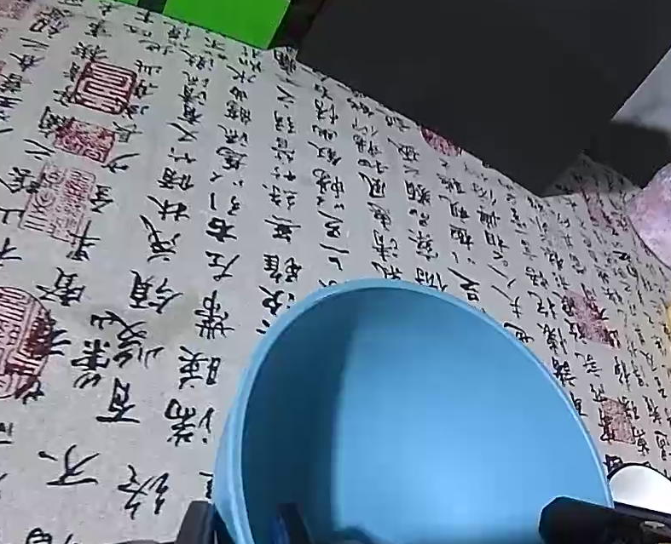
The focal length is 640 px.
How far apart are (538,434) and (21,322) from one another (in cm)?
21.6

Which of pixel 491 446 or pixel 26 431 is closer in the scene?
pixel 26 431

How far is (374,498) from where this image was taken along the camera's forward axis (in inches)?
9.29

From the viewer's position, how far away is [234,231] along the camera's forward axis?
0.35 meters

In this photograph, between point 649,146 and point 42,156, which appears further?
point 649,146

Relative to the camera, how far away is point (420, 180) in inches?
19.03

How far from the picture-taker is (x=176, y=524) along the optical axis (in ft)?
0.73

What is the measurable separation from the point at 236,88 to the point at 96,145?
0.14 metres

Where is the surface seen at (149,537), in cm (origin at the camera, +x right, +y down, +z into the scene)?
(-6.7, 9.7, 21.3)

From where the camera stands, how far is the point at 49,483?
0.21 meters

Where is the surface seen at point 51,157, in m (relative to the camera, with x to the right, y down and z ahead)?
(-0.150, -0.066, 0.317)

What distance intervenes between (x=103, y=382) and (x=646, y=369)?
435 millimetres

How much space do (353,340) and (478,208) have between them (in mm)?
306

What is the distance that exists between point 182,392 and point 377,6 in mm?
364

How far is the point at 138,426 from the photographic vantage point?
0.24 metres

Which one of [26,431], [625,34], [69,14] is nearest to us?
[26,431]

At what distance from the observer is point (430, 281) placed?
403 mm

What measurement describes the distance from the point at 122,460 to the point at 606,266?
0.49 meters

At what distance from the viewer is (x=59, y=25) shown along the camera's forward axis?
398 mm

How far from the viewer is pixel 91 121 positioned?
351 millimetres

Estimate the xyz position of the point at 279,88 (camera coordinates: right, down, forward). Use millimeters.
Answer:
(-40, -141, 473)

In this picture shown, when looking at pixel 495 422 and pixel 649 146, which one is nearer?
pixel 495 422

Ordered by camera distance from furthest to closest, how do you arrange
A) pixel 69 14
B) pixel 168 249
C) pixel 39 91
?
pixel 69 14, pixel 39 91, pixel 168 249
